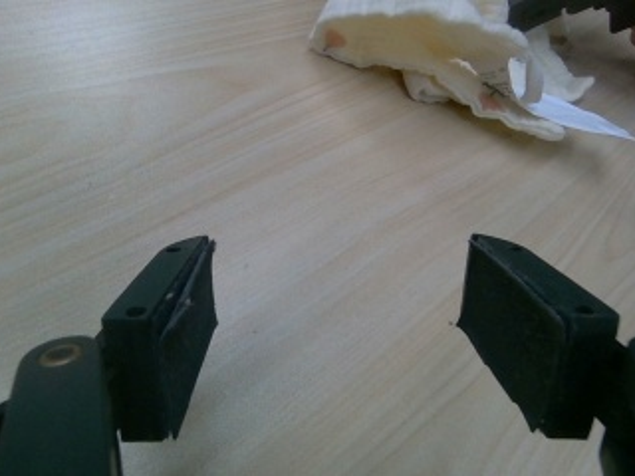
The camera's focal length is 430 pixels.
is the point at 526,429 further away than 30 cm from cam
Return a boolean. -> false
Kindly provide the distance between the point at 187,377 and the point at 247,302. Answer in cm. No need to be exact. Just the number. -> 7
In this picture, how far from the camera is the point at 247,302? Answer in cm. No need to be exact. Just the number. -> 15
